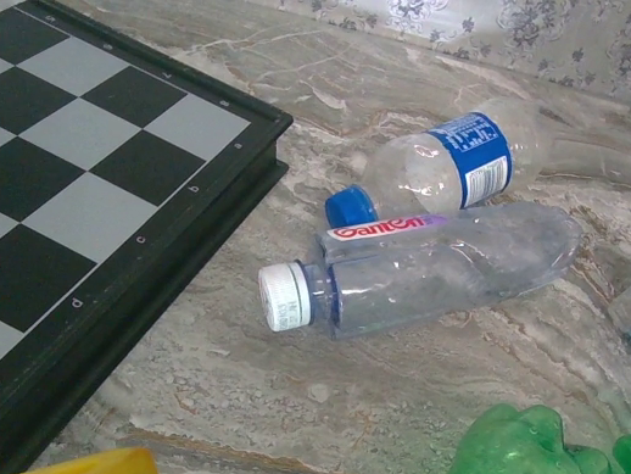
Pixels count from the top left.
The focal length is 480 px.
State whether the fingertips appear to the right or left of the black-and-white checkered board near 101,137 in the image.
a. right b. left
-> a.
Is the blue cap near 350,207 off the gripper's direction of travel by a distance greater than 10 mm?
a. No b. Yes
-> b.
